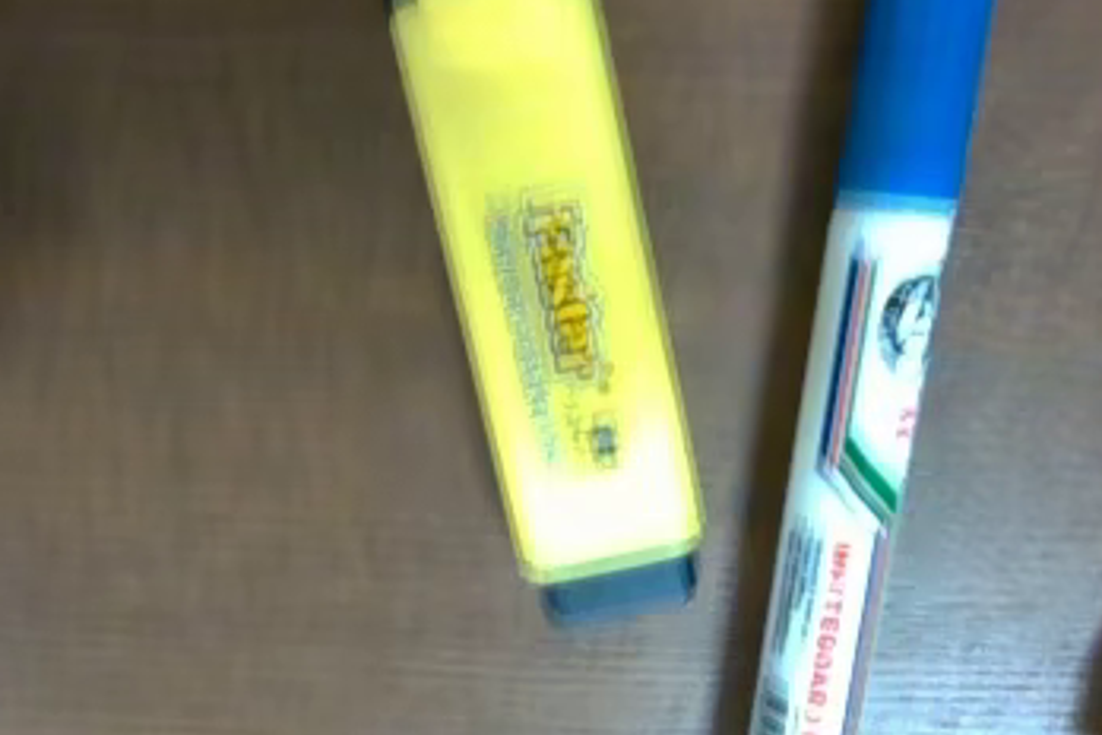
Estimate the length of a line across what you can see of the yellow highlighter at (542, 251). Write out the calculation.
Physical size ≈ 2.5 cm
Edges: (451, 270), (644, 230)
Size in pixels = √((644 - 451)² + (270 - 230)²) = 197 px
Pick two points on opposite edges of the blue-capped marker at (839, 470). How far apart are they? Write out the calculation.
Physical size ≈ 1.5 cm
Edges: (792, 462), (904, 482)
Size in pixels = √((904 - 792)² + (482 - 462)²) = 114 px
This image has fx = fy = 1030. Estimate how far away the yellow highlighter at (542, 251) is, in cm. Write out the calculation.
Distance = focal length × physical size / size in pixels = 1030 × 2.5 / 197 = 13.1 cm
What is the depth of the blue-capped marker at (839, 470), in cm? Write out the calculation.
Distance = focal length × physical size / size in pixels = 1030 × 1.5 / 114 = 13.6 cm
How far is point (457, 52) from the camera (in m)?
0.122
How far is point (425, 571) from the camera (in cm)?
15.5
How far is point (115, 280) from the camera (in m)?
0.144
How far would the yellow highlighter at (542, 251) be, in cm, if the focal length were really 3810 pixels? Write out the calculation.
Distance = focal length × physical size / size in pixels = 3810 × 2.5 / 197 = 48.4 cm
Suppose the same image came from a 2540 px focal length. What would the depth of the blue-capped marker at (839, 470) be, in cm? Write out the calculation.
Distance = focal length × physical size / size in pixels = 2540 × 1.5 / 114 = 33.4 cm
